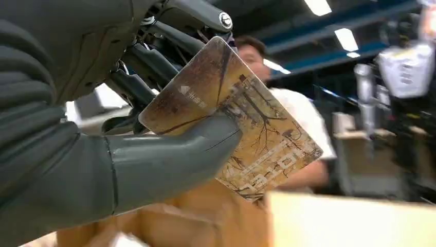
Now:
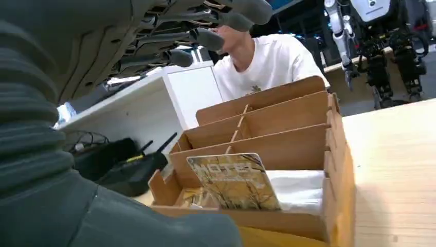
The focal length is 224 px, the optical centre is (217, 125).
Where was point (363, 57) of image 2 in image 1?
[389, 132]
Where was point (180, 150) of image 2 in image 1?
hidden
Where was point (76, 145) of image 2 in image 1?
hidden
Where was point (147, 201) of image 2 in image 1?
hidden
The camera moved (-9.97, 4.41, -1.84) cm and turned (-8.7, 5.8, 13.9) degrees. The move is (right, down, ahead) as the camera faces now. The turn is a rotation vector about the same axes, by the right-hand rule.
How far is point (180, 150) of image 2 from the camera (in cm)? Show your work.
Same point in image 1: hidden, so can't triangulate
Estimated depth ≈ 31.6 cm
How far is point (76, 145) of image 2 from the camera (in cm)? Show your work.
Same point in image 1: hidden, so can't triangulate
Estimated depth ≈ 100.7 cm
